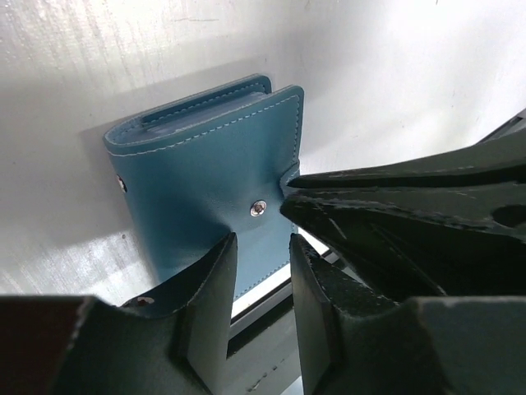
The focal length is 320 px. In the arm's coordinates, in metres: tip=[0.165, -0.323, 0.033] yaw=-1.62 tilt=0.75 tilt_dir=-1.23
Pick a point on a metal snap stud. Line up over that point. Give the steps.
Metal snap stud: pixel (258, 208)
Spot straight below the gripper: (242, 231)
Error right in the image ~ 0.009 m
Error up in the image ~ 0.010 m
Image right, in the arm's axes = (cos(yaw), sin(yaw)) = (cos(-1.62), sin(-1.62)) = (-0.049, -0.999)
Image up, in the arm's axes = (-sin(yaw), cos(yaw)) = (0.999, -0.049)
Move = error right * image right + error up * image up = 0.009 * (-0.049, -0.999) + 0.010 * (0.999, -0.049) = (0.010, -0.009) m
Goal = tip + move = (0.165, -0.323) + (0.010, -0.009) = (0.175, -0.332) m
Distance to move = sqrt(0.010**2 + (-0.009)**2) = 0.013 m
Lined up already (within 0.02 m)? 0.013 < 0.02, so yes
